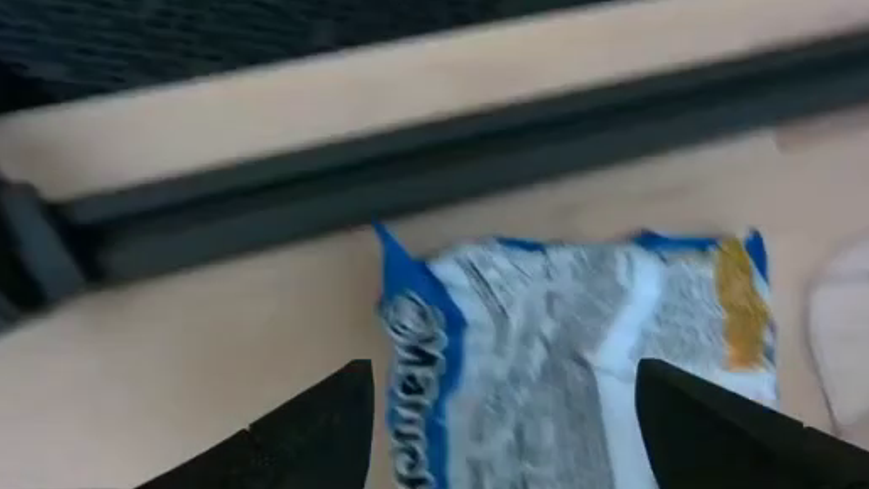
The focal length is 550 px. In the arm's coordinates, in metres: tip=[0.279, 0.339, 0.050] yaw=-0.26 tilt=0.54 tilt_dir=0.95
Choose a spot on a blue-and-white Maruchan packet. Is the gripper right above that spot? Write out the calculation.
Blue-and-white Maruchan packet: pixel (577, 402)
Where the gripper would land: (484, 383)
Gap right in the image ≈ 0.022 m
Gap up in the image ≈ -0.005 m
Image right, in the arm's axes = (cos(yaw), sin(yaw)) = (cos(-0.26), sin(-0.26)) = (0.966, -0.257)
Image up, in the arm's axes = (-sin(yaw), cos(yaw)) = (0.257, 0.966)
Move = gap right * image right + gap up * image up = 0.022 * (0.966, -0.257) + (-0.005) * (0.257, 0.966) = (0.020, -0.010) m
Target = tip + move = (0.279, 0.339) + (0.020, -0.010) = (0.299, 0.329) m
Distance to move = sqrt(0.020^2 + (-0.010)^2) = 0.022 m
Lined up (within 0.02 m)? 0.022 >= 0.02, so no
